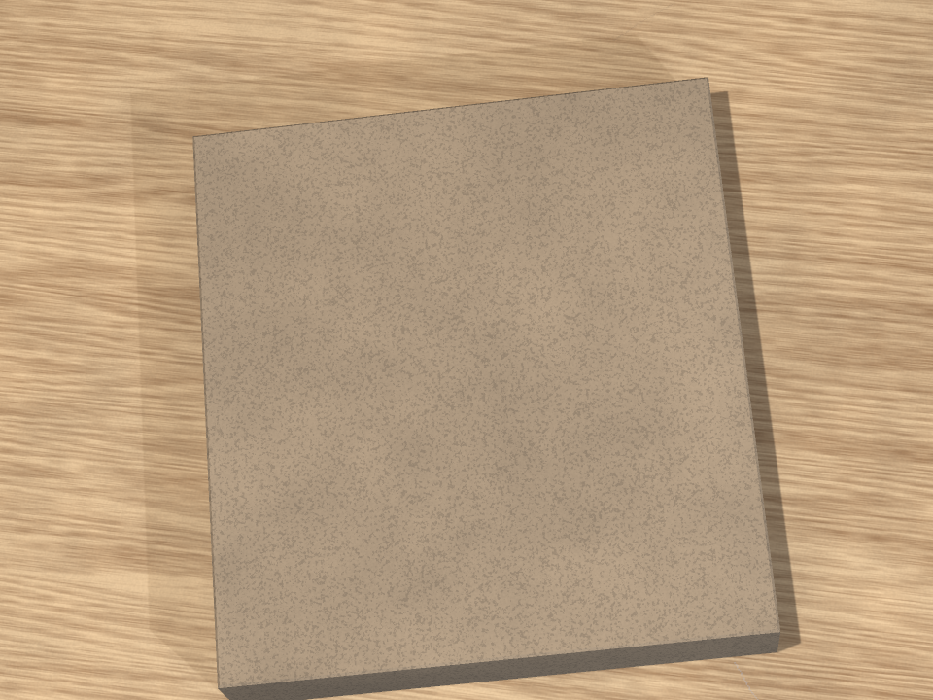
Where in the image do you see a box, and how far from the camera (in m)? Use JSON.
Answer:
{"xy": [476, 397], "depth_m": 0.736}

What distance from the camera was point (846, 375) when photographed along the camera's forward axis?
2.494ft

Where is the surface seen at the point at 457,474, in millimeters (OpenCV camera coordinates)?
(-3, 40, 728)

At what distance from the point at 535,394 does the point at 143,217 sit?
163 mm

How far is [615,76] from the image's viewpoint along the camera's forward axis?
0.804 metres

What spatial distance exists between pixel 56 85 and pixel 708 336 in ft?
0.845

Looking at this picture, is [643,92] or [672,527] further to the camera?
[643,92]

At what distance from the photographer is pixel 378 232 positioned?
0.758 meters

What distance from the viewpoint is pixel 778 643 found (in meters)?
0.733

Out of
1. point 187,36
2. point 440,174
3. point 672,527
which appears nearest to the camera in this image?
point 672,527

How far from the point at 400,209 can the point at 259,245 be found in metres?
0.048

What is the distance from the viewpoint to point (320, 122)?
2.539 feet

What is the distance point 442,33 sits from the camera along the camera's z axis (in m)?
0.816

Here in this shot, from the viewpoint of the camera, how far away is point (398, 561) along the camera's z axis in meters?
0.720

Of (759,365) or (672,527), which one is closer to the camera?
(672,527)

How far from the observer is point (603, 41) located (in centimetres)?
80.9

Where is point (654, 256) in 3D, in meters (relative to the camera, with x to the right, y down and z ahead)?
(0.061, -0.030, 0.746)

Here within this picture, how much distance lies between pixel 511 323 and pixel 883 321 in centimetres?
12.6
